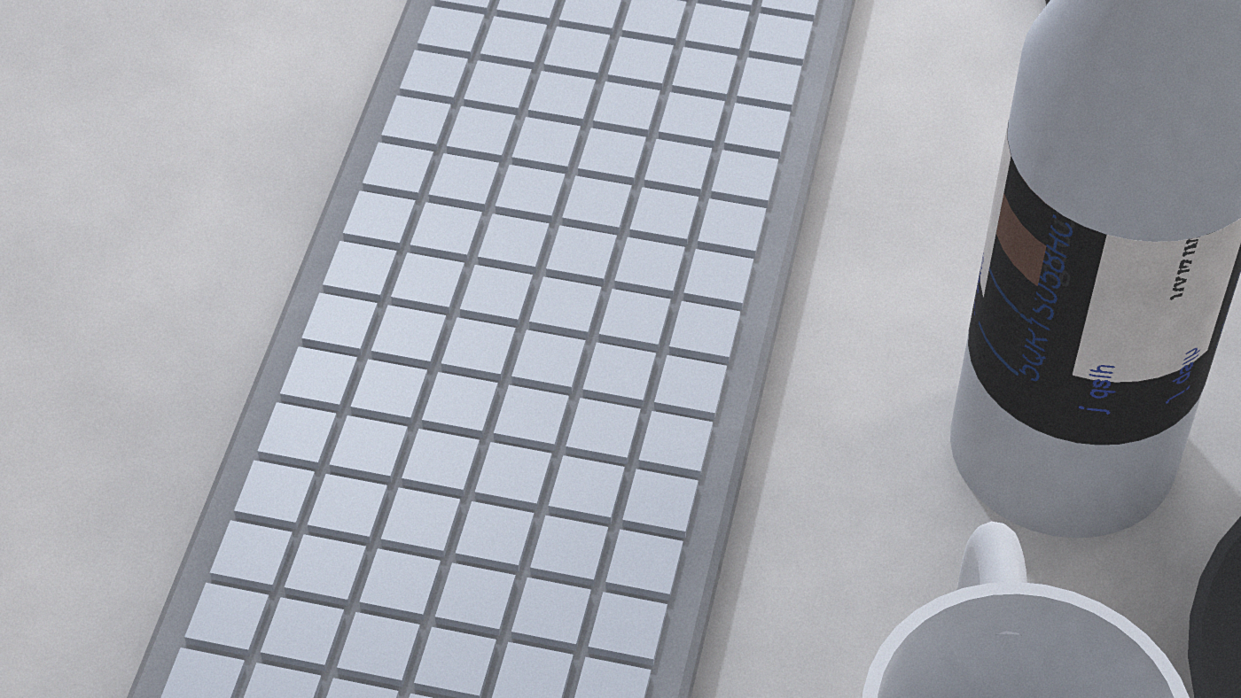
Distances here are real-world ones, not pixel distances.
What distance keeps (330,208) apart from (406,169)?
2.4 cm

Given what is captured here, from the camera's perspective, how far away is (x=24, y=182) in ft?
2.323

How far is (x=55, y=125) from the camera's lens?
72.2 centimetres

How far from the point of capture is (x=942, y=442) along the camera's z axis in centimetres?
65.3

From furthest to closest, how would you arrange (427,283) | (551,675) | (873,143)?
(873,143) → (427,283) → (551,675)

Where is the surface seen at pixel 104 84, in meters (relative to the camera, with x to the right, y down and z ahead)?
(-0.153, -0.078, 0.733)

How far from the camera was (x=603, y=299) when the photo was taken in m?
0.664

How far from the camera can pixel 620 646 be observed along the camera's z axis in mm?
592

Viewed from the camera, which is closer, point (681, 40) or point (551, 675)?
point (551, 675)

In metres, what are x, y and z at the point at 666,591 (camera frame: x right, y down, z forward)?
(0.011, 0.059, 0.602)

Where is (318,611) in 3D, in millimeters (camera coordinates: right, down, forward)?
(-73, 64, 598)

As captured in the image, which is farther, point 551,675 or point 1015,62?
point 1015,62

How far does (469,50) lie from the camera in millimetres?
720

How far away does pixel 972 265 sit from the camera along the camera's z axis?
0.692 metres

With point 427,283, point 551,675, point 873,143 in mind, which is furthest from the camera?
point 873,143

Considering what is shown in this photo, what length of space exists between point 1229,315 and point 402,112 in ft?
0.781

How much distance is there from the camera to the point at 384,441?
63.0cm

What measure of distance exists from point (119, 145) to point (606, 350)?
16.8cm

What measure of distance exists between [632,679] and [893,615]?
0.074 m

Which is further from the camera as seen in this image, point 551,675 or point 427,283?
point 427,283

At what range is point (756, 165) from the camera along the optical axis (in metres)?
0.692

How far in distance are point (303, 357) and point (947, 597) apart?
0.689 ft

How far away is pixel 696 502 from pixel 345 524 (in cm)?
8.8
